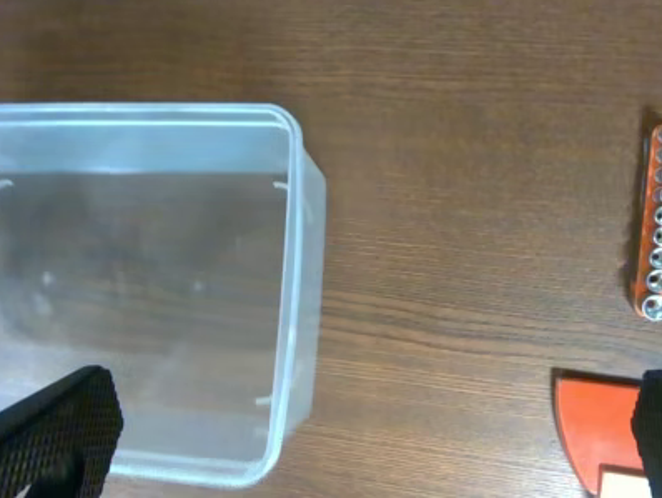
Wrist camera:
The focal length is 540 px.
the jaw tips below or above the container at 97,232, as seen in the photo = Below.
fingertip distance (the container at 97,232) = 0.374 meters.
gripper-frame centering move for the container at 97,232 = Left 0.209 meters and down 0.122 meters.
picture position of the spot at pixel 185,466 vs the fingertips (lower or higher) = Lower.
